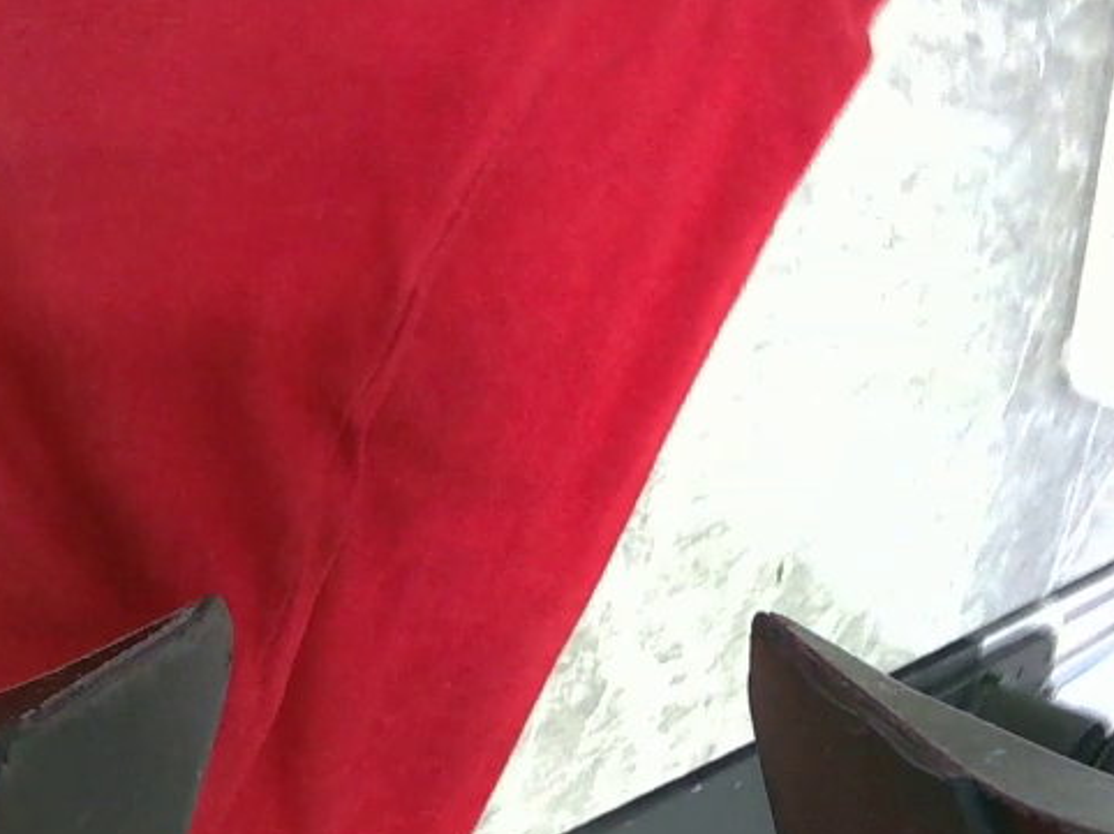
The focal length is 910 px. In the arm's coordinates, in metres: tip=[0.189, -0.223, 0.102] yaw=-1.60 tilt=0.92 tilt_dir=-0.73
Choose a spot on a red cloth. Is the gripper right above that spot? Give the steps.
Red cloth: pixel (290, 289)
Going straight down, the gripper lands at: (259, 528)
Error right in the image ≈ 0.010 m
Error up in the image ≈ 0.055 m
Image right, in the arm's axes = (cos(yaw), sin(yaw)) = (cos(-1.60), sin(-1.60)) = (-0.029, -1.000)
Image up, in the arm's axes = (-sin(yaw), cos(yaw)) = (1.000, -0.029)
Move = error right × image right + error up × image up = 0.010 × (-0.029, -1.000) + 0.055 × (1.000, -0.029) = (0.055, -0.012) m
Target = tip + move = (0.189, -0.223) + (0.055, -0.012) = (0.244, -0.235) m
Length of the move = √(0.055² + (-0.012)²) = 0.056 m
Lined up (within 0.02 m)? 0.056 ≥ 0.02, so no
